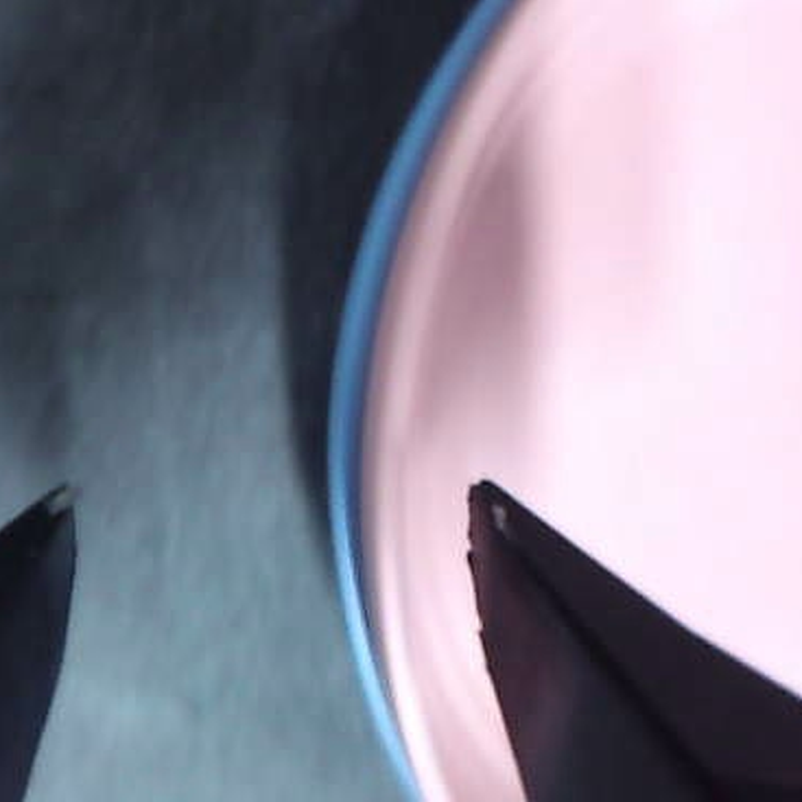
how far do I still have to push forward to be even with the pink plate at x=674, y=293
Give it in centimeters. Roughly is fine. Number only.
6
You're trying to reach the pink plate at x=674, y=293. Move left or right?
right
